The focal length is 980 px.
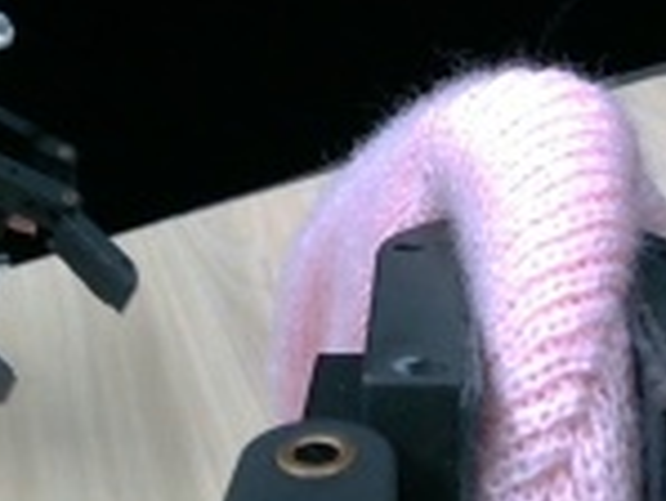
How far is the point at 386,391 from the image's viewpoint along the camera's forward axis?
76 millimetres

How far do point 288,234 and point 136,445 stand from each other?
166 mm

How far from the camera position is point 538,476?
0.080m

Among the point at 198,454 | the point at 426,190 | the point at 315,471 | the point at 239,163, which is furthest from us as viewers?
the point at 239,163

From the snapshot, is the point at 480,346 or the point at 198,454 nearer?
the point at 480,346

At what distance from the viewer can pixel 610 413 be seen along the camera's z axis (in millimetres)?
81

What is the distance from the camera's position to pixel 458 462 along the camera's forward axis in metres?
0.078

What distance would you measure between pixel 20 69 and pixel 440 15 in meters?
0.565

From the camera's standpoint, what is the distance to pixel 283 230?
2.004 feet

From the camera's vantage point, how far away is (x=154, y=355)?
1.789ft

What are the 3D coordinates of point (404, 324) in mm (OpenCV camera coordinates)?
(6, 6, 85)

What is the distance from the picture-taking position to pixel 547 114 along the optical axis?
0.097m

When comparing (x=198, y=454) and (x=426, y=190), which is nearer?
(x=426, y=190)

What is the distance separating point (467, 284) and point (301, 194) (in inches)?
21.41

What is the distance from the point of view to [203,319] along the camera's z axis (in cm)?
56.0

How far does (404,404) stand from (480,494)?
12 millimetres

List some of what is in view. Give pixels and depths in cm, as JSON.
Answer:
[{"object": "knit", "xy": [534, 275], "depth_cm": 8.7}]

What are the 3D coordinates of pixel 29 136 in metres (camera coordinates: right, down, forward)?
(-0.123, -0.047, 0.409)
